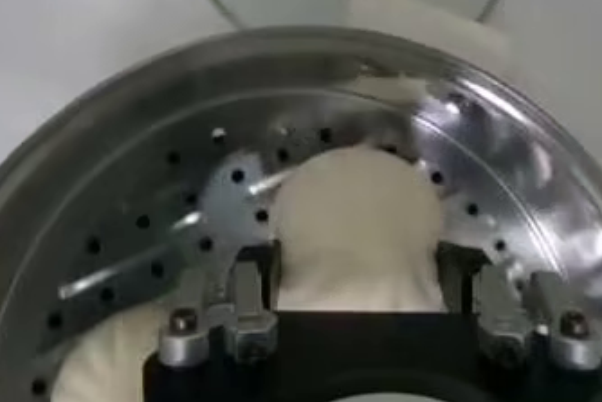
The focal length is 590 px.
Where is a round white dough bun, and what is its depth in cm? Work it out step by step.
Position in the image: (357, 220)
Edge pixels: (277, 231), (442, 228)
Apparent span = √((442 - 277)² + (231 - 228)²) = 165 px
Real span ≈ 6.6 cm
Distance = focal length × real span / apparent span = 590 × 6.6 / 165 = 23.6 cm
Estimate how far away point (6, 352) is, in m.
0.260
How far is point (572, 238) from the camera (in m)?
0.272
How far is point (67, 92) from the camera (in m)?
0.437
